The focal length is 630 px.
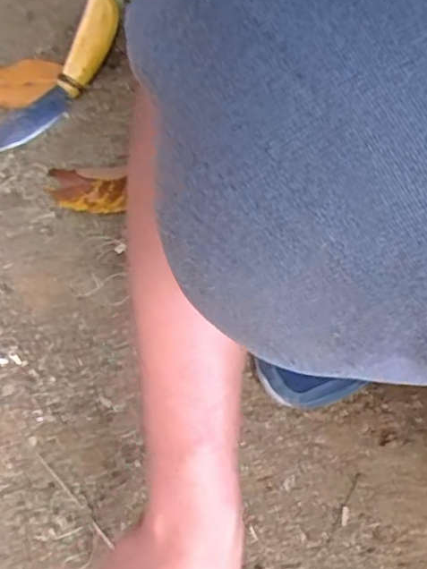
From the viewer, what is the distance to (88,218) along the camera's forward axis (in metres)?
0.603

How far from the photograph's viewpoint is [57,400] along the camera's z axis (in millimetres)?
567

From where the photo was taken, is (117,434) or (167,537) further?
(117,434)

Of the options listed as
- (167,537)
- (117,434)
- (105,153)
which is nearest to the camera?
(167,537)

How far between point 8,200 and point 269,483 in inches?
14.25

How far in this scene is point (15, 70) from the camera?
665 millimetres

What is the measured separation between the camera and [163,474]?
340 mm

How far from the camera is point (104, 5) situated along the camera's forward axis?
65.5cm

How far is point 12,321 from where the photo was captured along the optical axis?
58.5cm

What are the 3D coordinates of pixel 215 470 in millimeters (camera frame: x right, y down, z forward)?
(1, 97, 327)

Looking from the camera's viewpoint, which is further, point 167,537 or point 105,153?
point 105,153

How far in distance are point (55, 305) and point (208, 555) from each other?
32.0 centimetres

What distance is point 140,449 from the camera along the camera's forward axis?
0.544 metres

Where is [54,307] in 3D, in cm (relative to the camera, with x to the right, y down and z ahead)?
(-14.5, 2.1, 59.0)

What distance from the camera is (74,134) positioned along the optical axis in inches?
25.36

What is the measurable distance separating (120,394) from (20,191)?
22.6 centimetres

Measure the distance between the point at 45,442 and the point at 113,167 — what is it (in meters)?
0.260

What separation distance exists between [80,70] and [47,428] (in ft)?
1.158

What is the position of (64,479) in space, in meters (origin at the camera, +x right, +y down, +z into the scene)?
(-0.125, 0.167, 0.546)

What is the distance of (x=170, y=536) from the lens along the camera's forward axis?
337mm

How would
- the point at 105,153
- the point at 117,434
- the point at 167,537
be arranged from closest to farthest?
the point at 167,537 → the point at 117,434 → the point at 105,153

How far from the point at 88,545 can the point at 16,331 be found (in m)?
0.197
